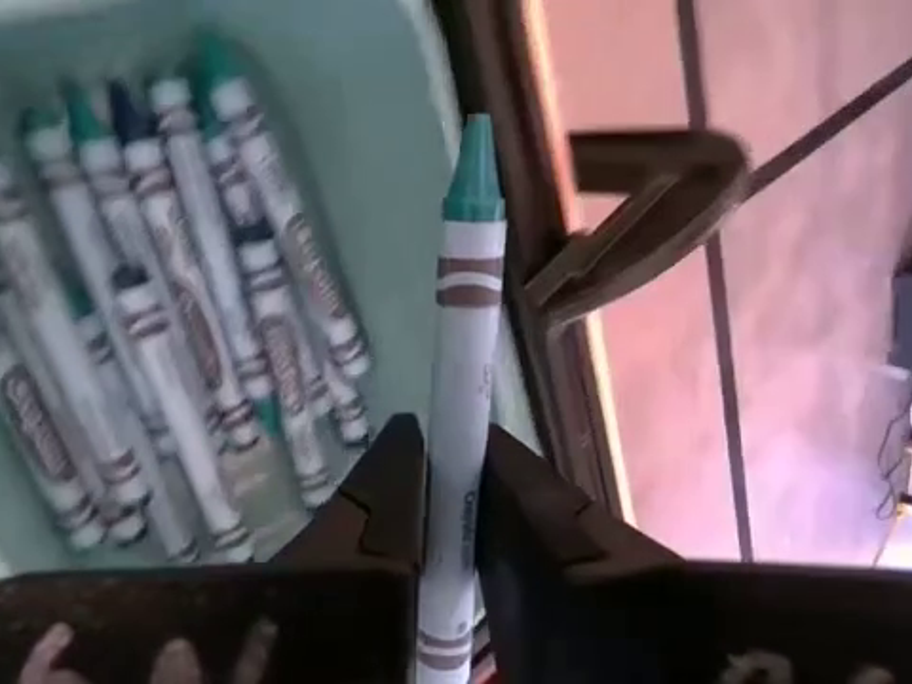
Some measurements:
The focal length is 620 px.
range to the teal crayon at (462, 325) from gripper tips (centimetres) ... 3.6
